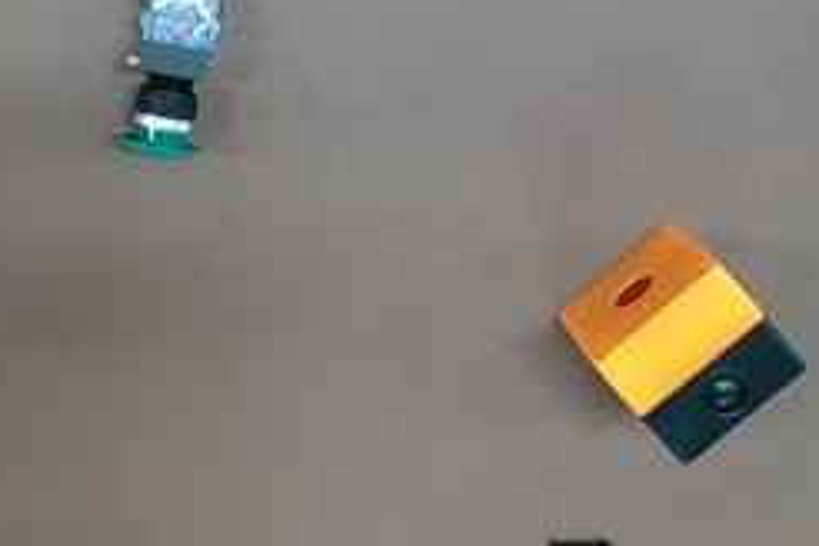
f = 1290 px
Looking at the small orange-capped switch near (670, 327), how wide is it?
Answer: Approx. 9.2 cm.
